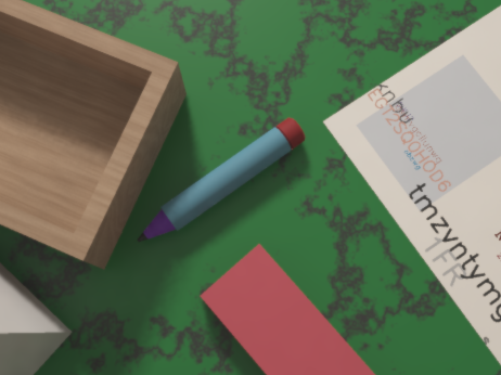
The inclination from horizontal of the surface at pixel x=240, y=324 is 0°.
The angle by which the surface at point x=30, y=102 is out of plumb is 90°.
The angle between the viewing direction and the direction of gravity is 12°.
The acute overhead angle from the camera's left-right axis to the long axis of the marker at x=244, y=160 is 36°.
